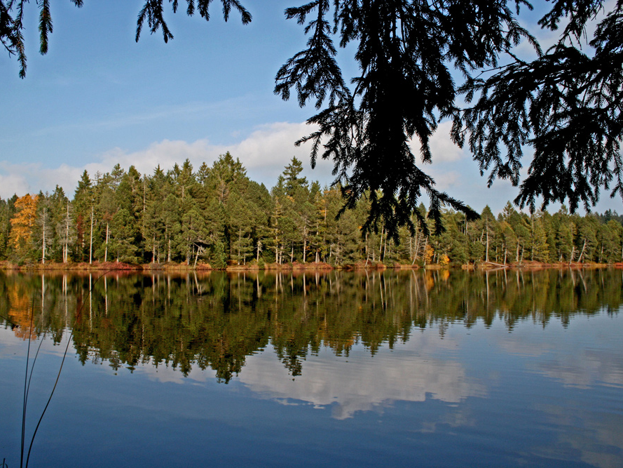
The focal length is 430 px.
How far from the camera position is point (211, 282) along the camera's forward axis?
3725cm

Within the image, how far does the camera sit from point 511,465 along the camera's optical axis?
5.61m

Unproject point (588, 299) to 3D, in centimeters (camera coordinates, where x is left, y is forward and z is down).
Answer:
(-1554, 2497, 367)

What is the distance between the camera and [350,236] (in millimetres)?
61702

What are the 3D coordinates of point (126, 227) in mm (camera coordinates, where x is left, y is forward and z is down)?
(23859, 55130, -810)

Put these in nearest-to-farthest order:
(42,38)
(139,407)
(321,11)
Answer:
(42,38), (321,11), (139,407)

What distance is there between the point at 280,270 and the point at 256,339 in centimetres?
4864

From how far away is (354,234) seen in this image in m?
61.6

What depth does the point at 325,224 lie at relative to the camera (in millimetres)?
64487

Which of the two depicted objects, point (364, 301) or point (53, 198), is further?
point (53, 198)

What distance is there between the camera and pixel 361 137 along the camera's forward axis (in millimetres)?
3917

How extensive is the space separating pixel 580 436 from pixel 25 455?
7.81 m

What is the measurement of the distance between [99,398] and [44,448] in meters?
2.03

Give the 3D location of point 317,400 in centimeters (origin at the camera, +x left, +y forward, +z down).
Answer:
(-10, 791, 302)

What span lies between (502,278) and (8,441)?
155 feet

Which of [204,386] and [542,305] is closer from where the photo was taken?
[204,386]

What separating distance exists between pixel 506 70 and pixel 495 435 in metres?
5.19

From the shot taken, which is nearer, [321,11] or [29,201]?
[321,11]

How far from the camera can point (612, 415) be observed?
7411 mm

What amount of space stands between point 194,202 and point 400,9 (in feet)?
203

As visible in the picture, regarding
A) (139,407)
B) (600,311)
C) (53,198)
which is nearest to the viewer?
(139,407)

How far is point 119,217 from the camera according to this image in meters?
55.3

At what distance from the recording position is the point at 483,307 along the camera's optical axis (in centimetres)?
2156
